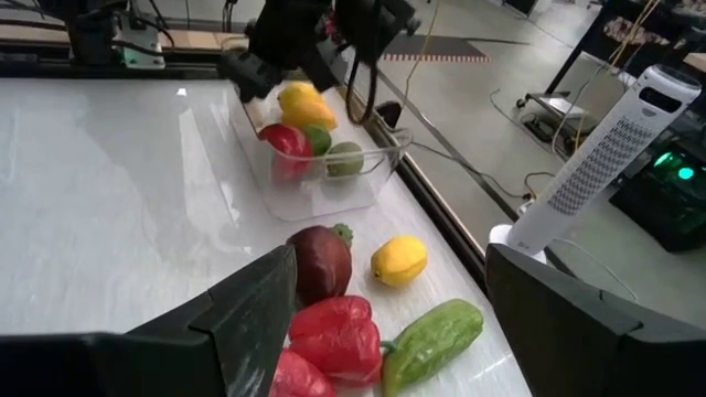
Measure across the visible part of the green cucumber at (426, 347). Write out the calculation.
Physical size ≈ 4.5 cm
Opposite edges: (409, 325), (442, 366)
Size in pixels = sqrt((442 - 409)^2 + (366 - 325)^2) = 53 px
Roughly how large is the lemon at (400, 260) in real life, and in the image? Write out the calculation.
Physical size ≈ 6.4 cm
Opposite edges: (377, 278), (423, 243)
Size in pixels = sqrt((423 - 377)^2 + (278 - 243)^2) = 58 px
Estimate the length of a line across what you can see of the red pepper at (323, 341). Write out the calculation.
Physical size ≈ 7.4 cm
Opposite edges: (290, 341), (380, 341)
Size in pixels = 380 - 290 = 90 px
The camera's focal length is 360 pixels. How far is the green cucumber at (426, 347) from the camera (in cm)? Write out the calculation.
Depth = focal length * physical size / size in pixels = 360 * 4.5 / 53 = 30.6 cm
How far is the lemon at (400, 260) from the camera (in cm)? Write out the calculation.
Depth = focal length * physical size / size in pixels = 360 * 6.4 / 58 = 39.7 cm
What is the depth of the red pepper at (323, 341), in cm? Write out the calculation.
Depth = focal length * physical size / size in pixels = 360 * 7.4 / 90 = 29.6 cm
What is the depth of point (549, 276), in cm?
8.1
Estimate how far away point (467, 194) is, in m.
2.137
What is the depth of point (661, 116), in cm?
115.9
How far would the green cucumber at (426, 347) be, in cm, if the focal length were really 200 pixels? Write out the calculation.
Depth = focal length * physical size / size in pixels = 200 * 4.5 / 53 = 17.0 cm
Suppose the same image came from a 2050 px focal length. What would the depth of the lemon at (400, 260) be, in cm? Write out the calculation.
Depth = focal length * physical size / size in pixels = 2050 * 6.4 / 58 = 226.2 cm
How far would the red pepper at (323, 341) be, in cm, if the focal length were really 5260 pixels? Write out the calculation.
Depth = focal length * physical size / size in pixels = 5260 * 7.4 / 90 = 432.5 cm
